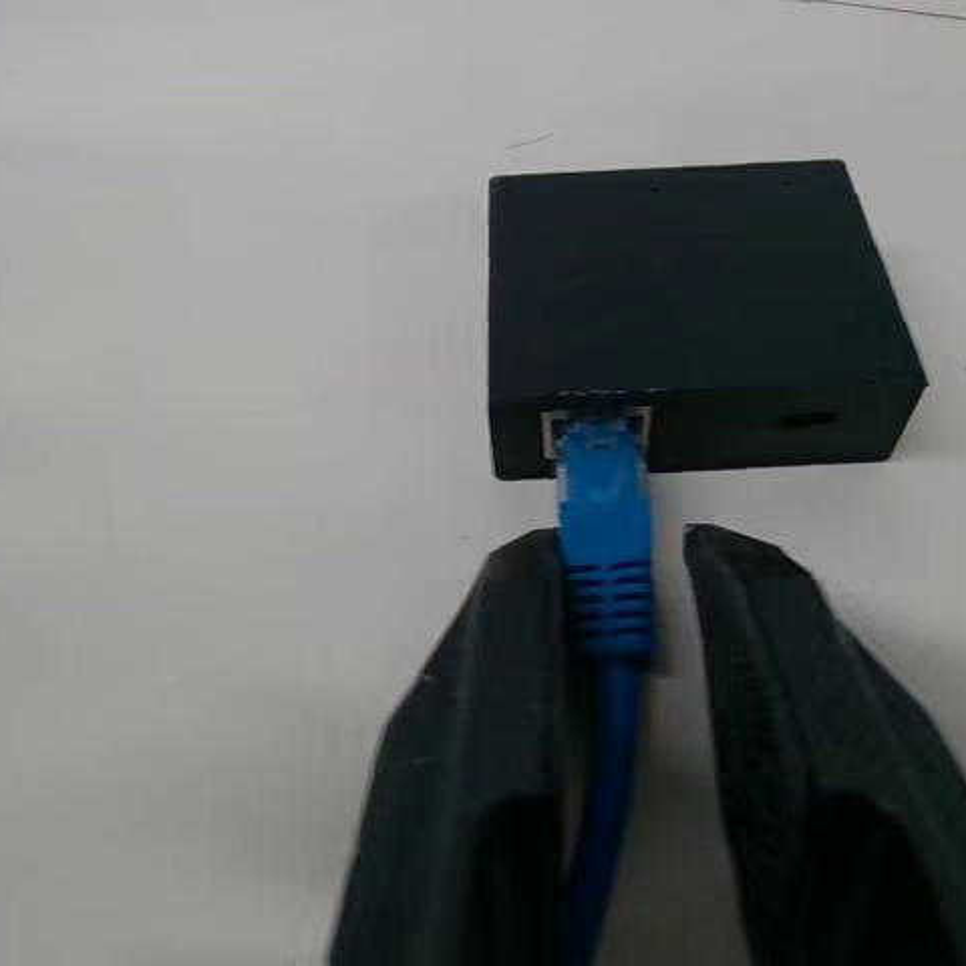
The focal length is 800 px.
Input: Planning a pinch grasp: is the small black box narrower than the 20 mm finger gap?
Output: no
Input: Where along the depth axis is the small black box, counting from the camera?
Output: around 104 mm
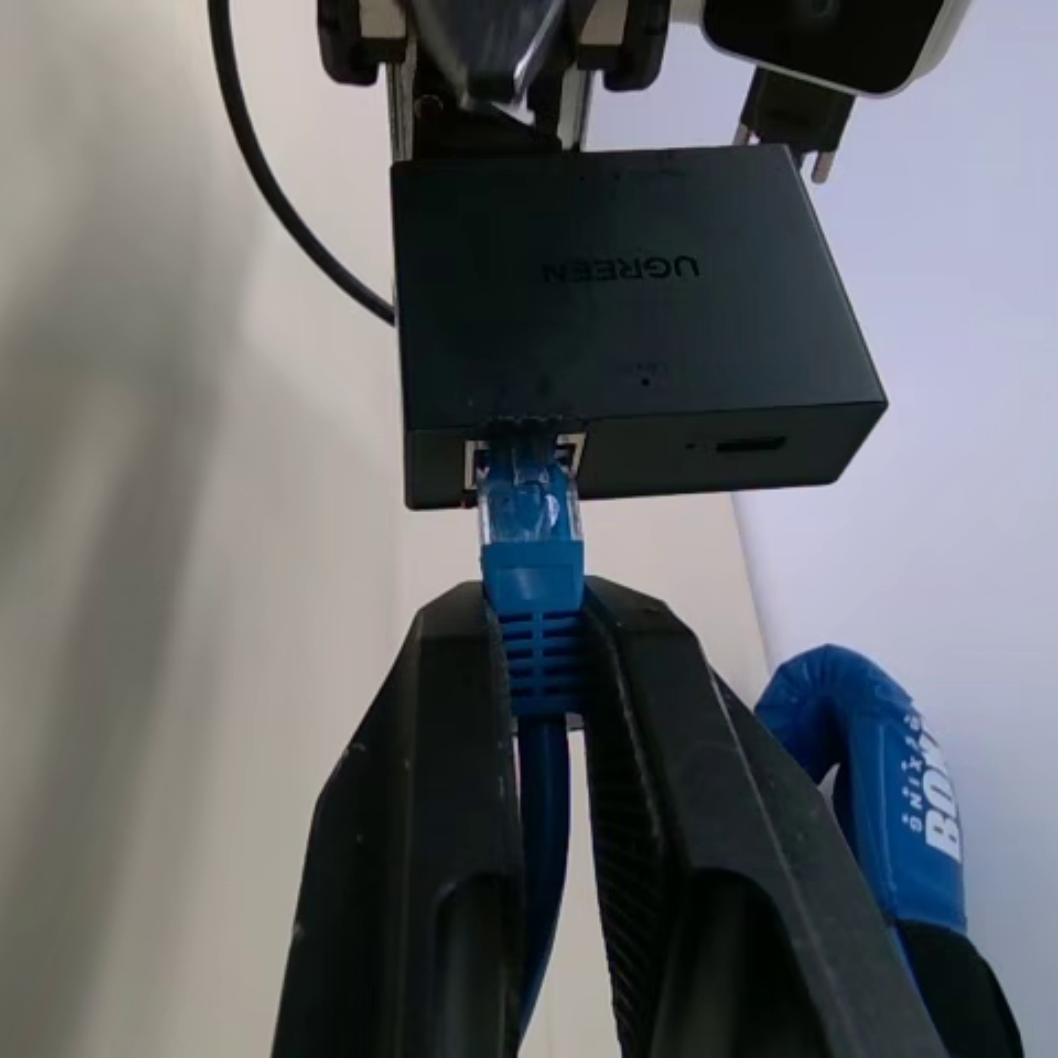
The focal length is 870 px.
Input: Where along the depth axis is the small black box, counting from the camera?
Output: around 109 mm
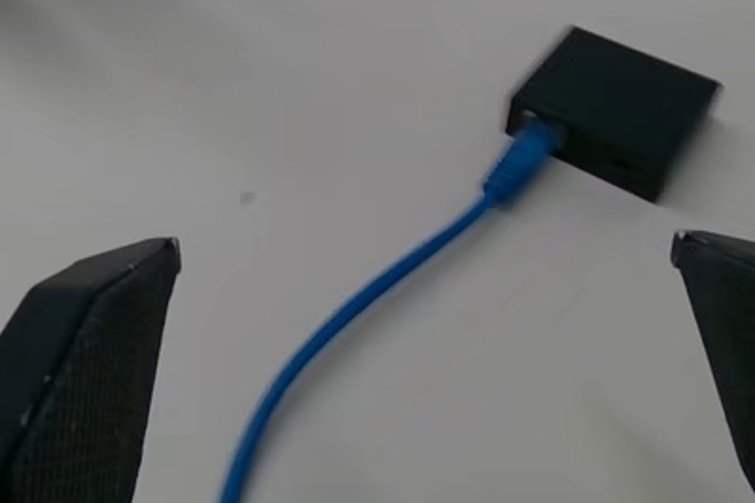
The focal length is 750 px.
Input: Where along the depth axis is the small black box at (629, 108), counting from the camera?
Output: around 216 mm
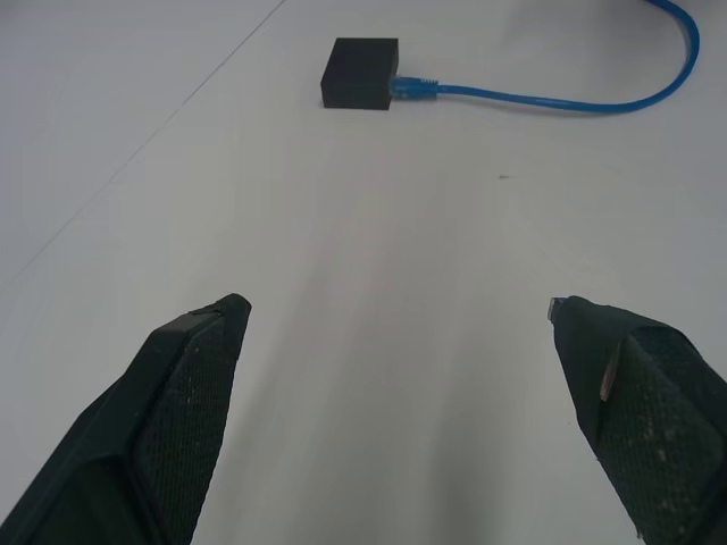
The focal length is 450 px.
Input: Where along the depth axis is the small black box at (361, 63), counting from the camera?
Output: around 275 mm
